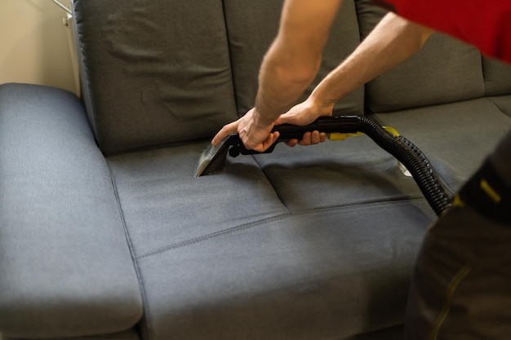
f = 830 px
> In this picture, how far from the camera is the ribbed hose @ (411, 164)? Answer in m.
The ribbed hose @ (411, 164) lies at roughly 1.8 metres from the camera.
